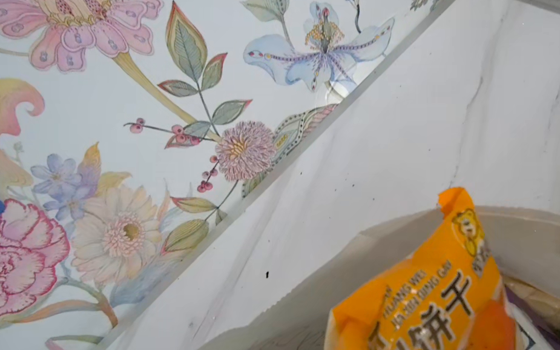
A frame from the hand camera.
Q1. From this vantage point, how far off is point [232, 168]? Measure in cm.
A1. Somewhere near 62.0 centimeters.

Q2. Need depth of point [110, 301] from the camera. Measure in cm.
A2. Around 62.6 centimeters.

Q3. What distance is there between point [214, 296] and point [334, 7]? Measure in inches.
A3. My estimate is 15.7 inches.

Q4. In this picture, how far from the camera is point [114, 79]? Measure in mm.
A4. Its depth is about 506 millimeters.

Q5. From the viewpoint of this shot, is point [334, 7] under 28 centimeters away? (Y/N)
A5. N

